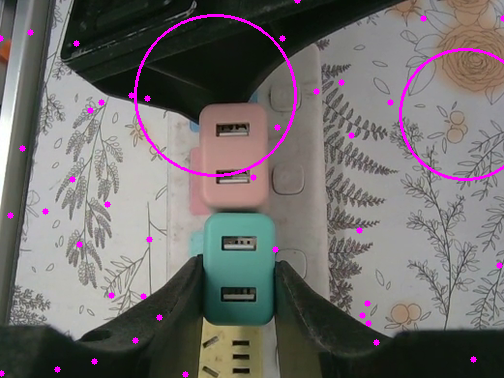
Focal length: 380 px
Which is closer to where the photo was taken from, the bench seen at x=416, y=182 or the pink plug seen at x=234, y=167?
The pink plug
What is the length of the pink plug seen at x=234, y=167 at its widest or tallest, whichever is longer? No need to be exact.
4 cm
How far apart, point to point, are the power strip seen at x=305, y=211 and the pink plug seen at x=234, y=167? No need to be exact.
6 cm
